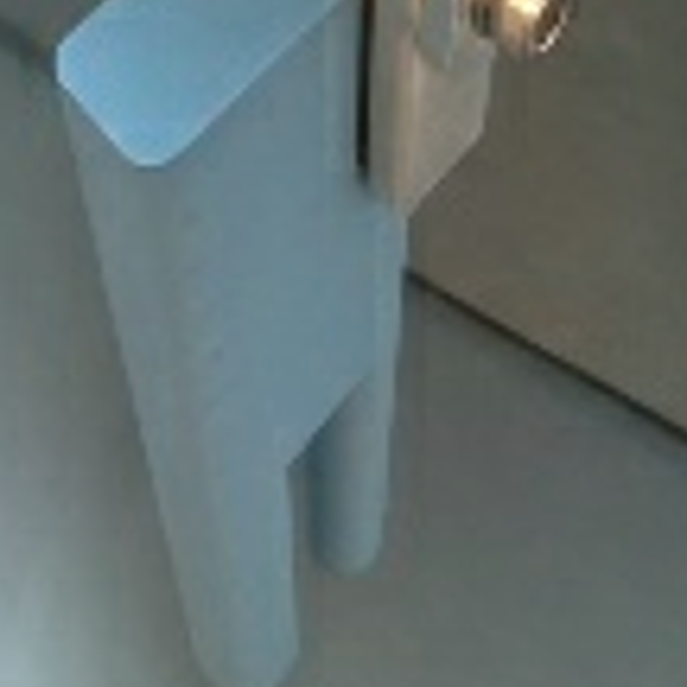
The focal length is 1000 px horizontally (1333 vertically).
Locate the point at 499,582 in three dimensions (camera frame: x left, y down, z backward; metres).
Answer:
(-0.056, 0.064, -0.363)

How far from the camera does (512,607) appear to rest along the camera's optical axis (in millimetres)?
361

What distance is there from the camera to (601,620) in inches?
14.42

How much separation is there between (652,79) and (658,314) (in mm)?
67

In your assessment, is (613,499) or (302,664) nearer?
(302,664)

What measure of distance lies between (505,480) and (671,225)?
0.09 m

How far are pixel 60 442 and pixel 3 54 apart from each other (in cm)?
13.0

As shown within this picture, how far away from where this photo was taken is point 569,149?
1.213ft

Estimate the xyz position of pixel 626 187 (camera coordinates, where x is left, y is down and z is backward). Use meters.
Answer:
(-0.105, -0.044, -0.370)

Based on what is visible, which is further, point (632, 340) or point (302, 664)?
point (632, 340)

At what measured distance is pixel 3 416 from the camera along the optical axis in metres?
0.34

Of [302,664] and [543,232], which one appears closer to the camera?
[302,664]

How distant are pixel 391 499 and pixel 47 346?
132 millimetres

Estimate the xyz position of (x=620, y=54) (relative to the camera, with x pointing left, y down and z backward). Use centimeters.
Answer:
(-10.0, -7.9, -35.8)

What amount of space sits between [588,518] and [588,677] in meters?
0.04

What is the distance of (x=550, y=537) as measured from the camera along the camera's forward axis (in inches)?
14.68

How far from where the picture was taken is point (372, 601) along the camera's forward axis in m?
0.35

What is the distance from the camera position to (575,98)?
365 mm

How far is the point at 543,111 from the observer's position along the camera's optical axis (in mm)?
368

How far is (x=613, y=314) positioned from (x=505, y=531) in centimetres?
7.5

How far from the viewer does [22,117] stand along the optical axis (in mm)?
386
